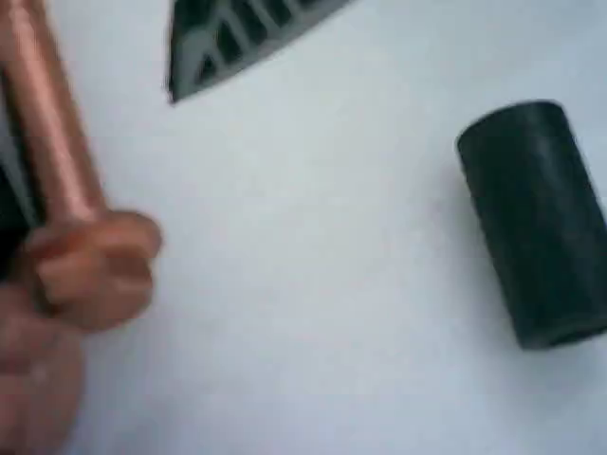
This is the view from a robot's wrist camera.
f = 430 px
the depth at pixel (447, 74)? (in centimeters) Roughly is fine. Measured from the camera, pixel (447, 74) is 16 cm away.
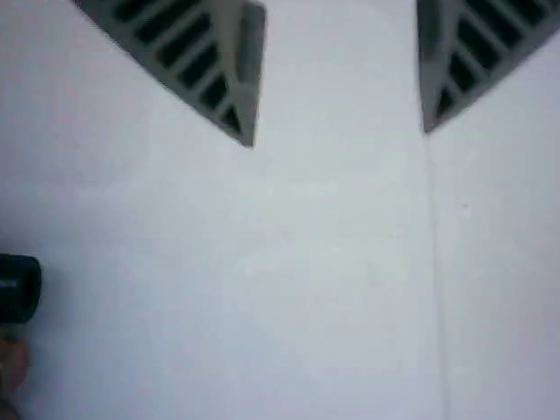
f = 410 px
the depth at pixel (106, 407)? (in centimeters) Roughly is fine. Measured from the camera, pixel (106, 407) is 25 cm away.
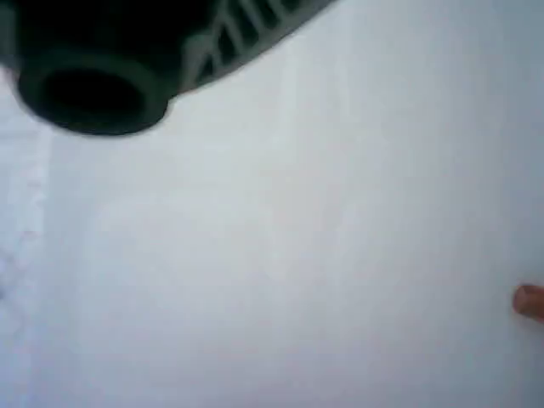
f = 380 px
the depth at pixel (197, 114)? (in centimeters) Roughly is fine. Measured from the camera, pixel (197, 114) is 24 cm away.
